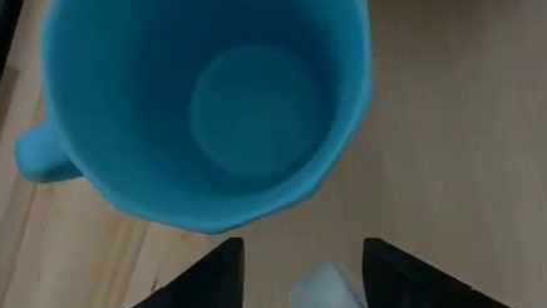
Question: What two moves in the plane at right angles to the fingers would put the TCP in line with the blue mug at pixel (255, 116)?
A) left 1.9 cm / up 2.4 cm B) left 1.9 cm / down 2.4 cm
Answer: A

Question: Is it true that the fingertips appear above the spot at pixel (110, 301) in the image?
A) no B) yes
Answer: B

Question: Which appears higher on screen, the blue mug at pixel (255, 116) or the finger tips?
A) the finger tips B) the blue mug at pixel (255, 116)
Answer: B

